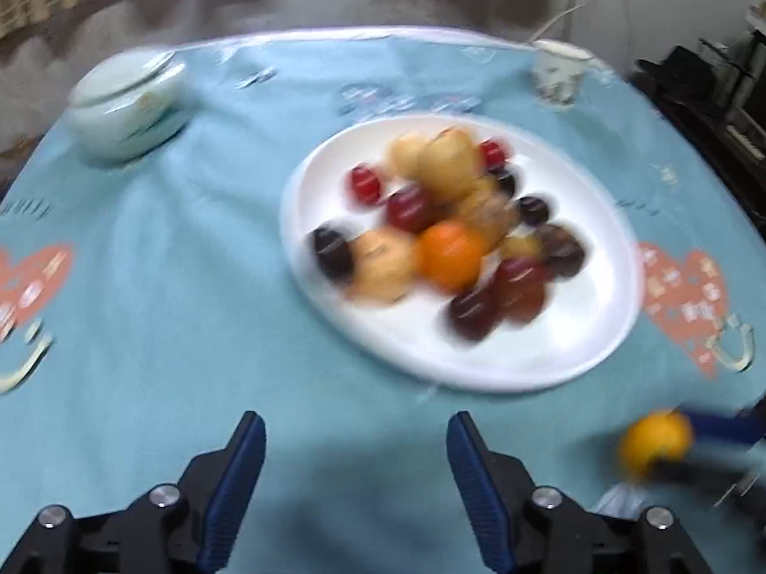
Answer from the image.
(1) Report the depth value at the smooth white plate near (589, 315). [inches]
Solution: around 9.5 inches
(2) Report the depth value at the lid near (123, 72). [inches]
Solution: around 11.2 inches
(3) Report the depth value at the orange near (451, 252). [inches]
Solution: around 8.8 inches
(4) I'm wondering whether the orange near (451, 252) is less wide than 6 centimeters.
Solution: yes
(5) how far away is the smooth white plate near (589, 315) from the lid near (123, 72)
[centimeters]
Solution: around 44.5 centimeters
